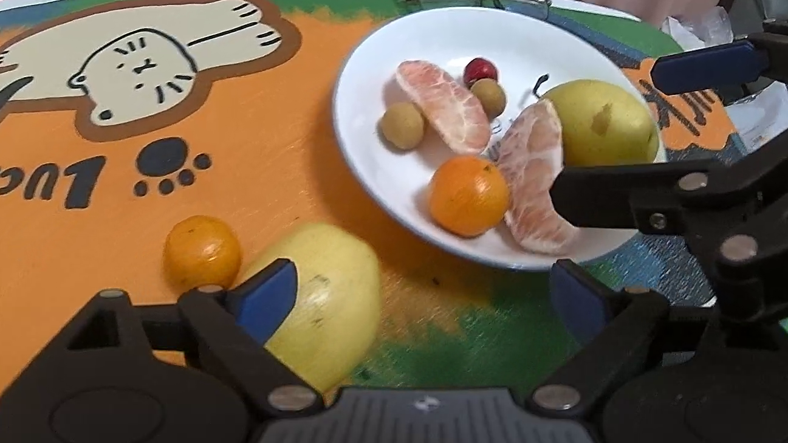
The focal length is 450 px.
1. If a text caption were centered exactly between the big yellow pear at (606, 127) and the small red fruit at (478, 69), on which side of the caption would the small red fruit at (478, 69) be: left or right?
Left.
2. A guess about which side of the small brown round fruit at (400, 127) the big yellow pear at (606, 127) is on turned out incorrect. Which side was guessed, left or right?
Left.
3. Which side should I shove the white plate at (525, 47) from, right or left, so it slides out of the frame across the closer side edge?
Left.
